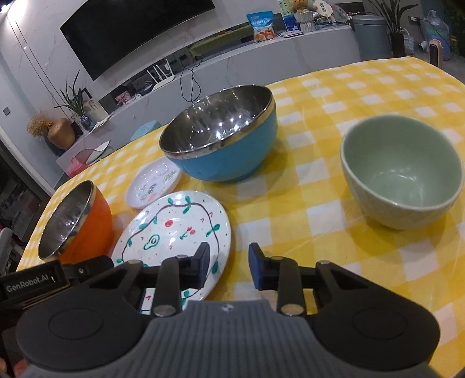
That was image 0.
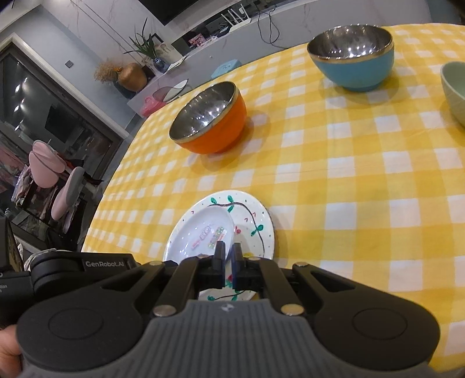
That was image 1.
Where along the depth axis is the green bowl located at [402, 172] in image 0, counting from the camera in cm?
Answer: 13.7
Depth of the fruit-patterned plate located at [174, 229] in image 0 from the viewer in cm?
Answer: 20.9
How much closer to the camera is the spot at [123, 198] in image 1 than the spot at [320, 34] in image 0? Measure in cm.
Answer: 54.8
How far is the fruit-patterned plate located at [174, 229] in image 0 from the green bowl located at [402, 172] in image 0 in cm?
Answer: 21.6
